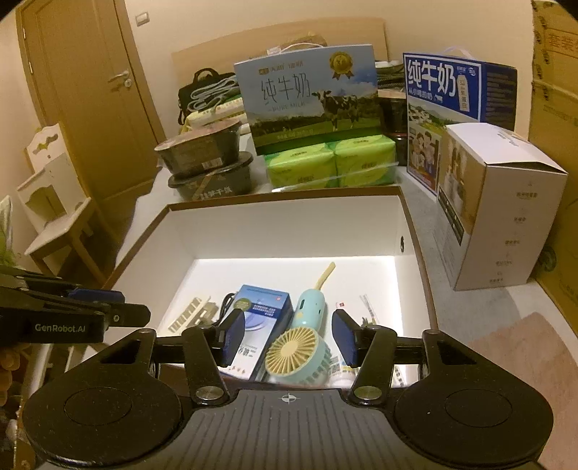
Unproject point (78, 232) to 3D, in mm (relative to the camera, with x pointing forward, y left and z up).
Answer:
(1087, 1085, 92)

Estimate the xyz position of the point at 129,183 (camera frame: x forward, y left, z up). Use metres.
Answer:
(1.664, 1.151, 0.482)

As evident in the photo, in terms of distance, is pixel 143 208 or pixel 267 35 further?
pixel 267 35

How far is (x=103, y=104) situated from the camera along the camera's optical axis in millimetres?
1270

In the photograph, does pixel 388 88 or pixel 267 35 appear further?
pixel 267 35

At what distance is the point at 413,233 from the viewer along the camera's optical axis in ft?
0.83

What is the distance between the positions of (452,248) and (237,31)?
1629mm

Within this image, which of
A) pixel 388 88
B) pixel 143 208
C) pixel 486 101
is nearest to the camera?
pixel 486 101

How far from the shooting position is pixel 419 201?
47.8cm

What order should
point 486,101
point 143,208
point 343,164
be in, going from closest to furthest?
1. point 486,101
2. point 343,164
3. point 143,208

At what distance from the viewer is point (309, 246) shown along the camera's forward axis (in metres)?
0.40

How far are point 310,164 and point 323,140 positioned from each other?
0.260 ft

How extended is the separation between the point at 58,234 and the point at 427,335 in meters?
1.49

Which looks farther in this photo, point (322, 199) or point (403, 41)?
point (403, 41)

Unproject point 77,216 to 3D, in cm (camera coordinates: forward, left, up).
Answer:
(108.5, 110.2, 17.7)

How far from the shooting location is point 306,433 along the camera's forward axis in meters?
0.04

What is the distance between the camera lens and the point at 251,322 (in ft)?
0.96

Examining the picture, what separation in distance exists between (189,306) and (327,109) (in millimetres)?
434

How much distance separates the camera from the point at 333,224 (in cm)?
36.1

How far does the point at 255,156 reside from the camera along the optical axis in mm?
597

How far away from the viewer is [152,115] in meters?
1.43

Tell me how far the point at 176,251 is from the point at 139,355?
0.37 meters

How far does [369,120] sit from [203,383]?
0.57 meters
